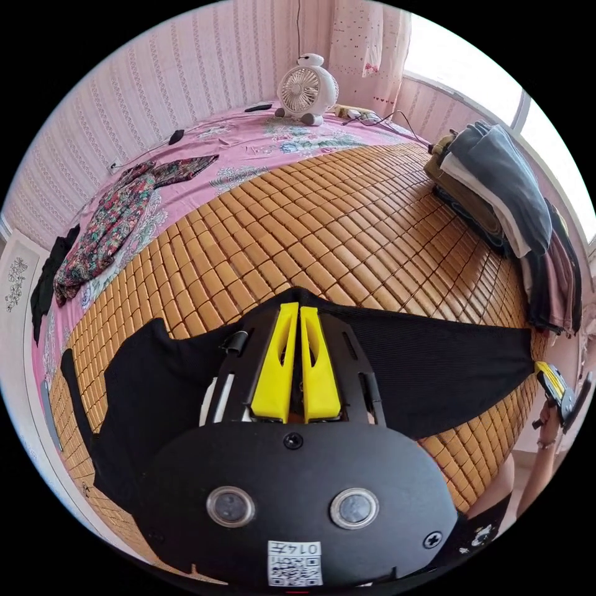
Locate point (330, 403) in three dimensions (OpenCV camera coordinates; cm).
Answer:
(1.2, 3.9, 6.2)

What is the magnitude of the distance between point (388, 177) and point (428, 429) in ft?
1.587

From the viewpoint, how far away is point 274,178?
30.6cm

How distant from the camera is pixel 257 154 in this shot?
353mm

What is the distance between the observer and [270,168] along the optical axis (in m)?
0.322

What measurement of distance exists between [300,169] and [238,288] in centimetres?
30.3

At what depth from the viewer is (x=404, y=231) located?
0.843 ft

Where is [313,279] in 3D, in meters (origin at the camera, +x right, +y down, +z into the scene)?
(0.019, -0.032, 0.226)

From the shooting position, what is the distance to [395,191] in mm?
295

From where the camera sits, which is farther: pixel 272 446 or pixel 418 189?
pixel 418 189

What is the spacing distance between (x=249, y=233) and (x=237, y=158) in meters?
0.302

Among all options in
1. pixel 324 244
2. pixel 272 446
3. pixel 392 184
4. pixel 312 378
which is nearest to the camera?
pixel 272 446

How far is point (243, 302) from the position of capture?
21.7 cm

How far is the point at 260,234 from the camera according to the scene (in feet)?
0.828

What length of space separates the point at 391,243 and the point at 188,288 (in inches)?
12.54

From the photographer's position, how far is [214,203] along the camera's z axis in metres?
0.285

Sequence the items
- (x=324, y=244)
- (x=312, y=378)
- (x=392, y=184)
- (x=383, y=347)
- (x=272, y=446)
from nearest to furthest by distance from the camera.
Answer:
(x=272, y=446) < (x=312, y=378) < (x=383, y=347) < (x=324, y=244) < (x=392, y=184)

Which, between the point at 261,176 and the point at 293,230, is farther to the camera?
the point at 261,176

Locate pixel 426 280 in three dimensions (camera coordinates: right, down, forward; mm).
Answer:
(196, -35, 226)

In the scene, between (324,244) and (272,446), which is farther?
(324,244)

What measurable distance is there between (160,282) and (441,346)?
1.411 ft

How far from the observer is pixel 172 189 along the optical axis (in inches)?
12.70

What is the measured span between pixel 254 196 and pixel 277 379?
12.81 inches
